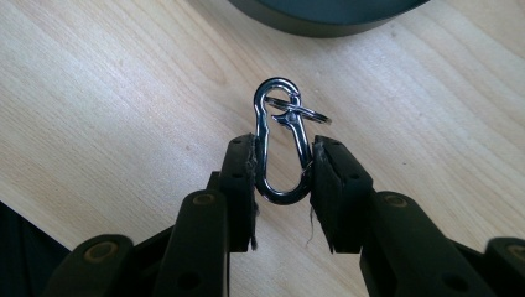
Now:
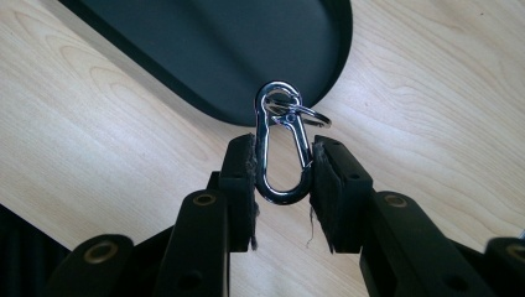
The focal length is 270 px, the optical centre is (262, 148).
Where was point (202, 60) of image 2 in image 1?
out of view
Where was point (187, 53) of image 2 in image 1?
out of view
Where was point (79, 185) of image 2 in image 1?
[14, 100]
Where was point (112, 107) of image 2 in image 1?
out of view
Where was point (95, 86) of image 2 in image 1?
out of view
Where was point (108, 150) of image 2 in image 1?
[62, 47]
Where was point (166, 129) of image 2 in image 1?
[161, 22]
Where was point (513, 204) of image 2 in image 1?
out of view
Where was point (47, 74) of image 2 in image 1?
out of view
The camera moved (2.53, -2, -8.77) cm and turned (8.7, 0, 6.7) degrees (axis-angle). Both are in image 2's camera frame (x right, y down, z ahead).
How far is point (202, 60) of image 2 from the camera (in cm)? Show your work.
Match in image 1: out of view, so can't triangulate
Estimated depth: about 23.0 cm
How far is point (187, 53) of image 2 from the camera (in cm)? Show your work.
Match in image 1: out of view, so can't triangulate
Estimated depth: about 22.9 cm
